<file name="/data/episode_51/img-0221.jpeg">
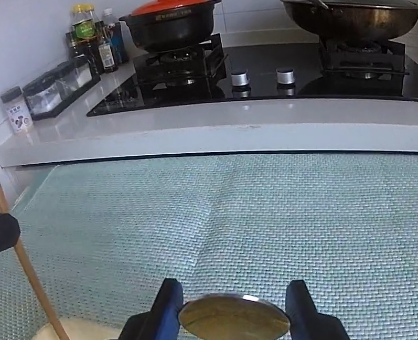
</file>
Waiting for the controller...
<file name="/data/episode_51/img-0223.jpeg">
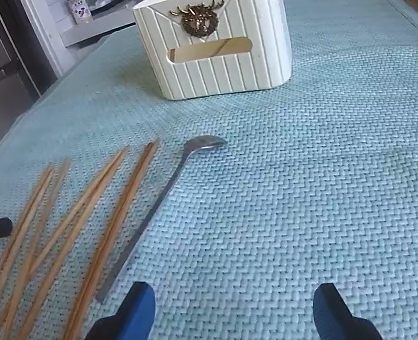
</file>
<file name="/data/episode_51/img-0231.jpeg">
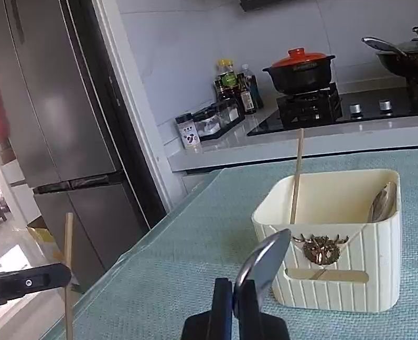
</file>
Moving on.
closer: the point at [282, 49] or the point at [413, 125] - the point at [413, 125]
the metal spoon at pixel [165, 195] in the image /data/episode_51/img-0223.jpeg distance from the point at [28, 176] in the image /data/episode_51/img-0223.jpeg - 230mm
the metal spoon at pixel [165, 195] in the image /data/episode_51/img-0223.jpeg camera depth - 262mm
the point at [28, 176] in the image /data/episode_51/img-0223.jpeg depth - 375mm
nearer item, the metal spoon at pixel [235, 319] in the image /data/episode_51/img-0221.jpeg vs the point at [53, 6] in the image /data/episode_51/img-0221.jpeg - the metal spoon at pixel [235, 319] in the image /data/episode_51/img-0221.jpeg
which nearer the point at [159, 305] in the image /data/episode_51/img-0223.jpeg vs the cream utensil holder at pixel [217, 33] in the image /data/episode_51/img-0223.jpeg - the point at [159, 305] in the image /data/episode_51/img-0223.jpeg
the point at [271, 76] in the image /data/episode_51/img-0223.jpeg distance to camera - 343mm
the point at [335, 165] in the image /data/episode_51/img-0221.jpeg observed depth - 461mm
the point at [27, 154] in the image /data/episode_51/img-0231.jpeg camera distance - 1458mm
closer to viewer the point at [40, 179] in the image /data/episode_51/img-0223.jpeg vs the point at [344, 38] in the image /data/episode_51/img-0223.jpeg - the point at [40, 179] in the image /data/episode_51/img-0223.jpeg
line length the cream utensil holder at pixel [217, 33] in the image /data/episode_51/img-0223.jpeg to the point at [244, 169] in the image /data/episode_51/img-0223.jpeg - 156mm
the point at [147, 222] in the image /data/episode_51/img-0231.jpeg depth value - 1137mm
